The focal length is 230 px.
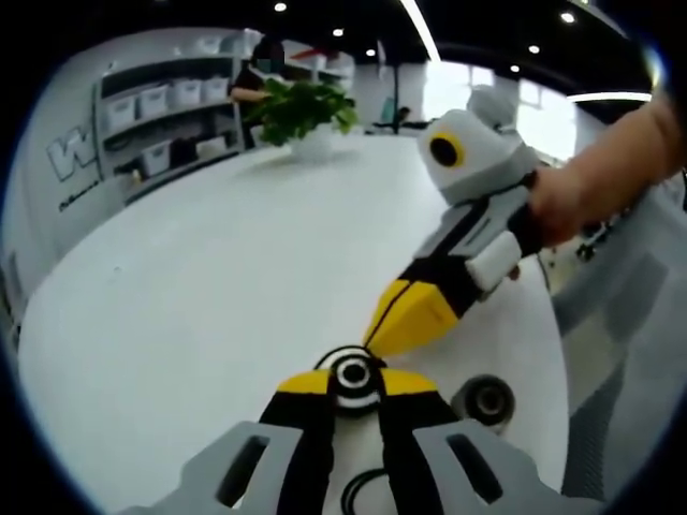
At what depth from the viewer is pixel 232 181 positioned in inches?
21.17

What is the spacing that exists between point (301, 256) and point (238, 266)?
0.241ft

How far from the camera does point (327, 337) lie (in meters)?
0.166

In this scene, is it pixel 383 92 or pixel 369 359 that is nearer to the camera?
pixel 369 359

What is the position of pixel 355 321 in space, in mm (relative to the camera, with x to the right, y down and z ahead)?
(3, 46, 178)

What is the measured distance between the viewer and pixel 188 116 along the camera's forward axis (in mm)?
1583

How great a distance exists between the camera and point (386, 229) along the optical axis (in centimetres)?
29.9

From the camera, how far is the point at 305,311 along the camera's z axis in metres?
0.186

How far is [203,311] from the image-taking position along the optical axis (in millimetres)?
180

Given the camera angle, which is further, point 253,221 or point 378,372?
point 253,221

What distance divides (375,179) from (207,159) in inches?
78.66

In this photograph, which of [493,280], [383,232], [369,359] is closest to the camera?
[493,280]

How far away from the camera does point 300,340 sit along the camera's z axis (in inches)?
6.40

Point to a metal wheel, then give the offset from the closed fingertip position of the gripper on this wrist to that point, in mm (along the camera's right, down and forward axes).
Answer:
(354, 371), offset (-2, 2, 2)

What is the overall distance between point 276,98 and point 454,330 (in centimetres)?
73.1

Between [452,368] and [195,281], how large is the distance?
26.4 centimetres

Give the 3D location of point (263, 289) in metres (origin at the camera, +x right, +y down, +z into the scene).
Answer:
(-0.085, 0.025, 0.207)

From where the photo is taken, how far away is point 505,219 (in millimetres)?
102
